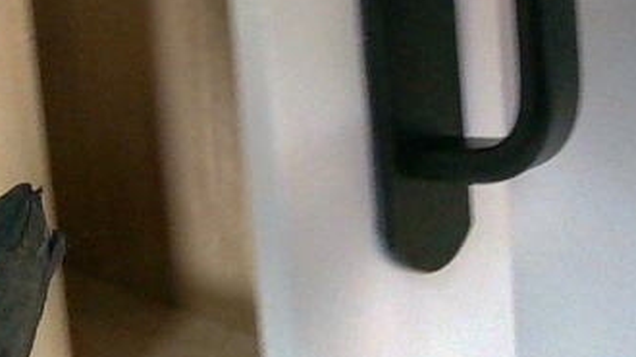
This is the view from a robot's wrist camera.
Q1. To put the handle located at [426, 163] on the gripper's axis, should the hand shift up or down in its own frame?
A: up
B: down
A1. B

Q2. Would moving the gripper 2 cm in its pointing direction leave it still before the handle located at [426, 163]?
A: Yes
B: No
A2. A

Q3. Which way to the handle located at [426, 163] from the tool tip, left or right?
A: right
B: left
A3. A

